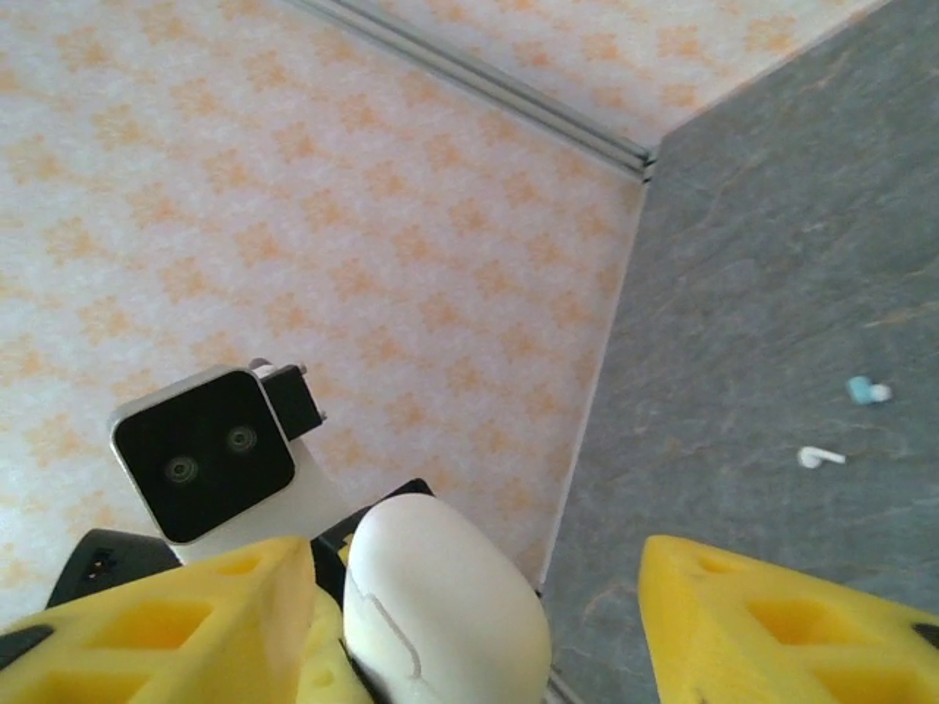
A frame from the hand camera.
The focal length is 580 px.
**Question:** If air were blown at the white earbud located at 820,456 from the photo's middle outward, which way would the white earbud located at 820,456 be pushed, left or right?
**Answer:** right

**Question:** For someone facing the lens head-on, which arm, right or left, could reach the white earbud located at 820,456 without crossing their body?
**Answer:** left

**Question:** Would tapping the teal earbud located at 866,392 from the right move it closer to the middle of the image?
**Answer:** yes

**Question:** Would pulling the teal earbud located at 866,392 to the left bring it closer to the centre of the photo?
**Answer:** yes

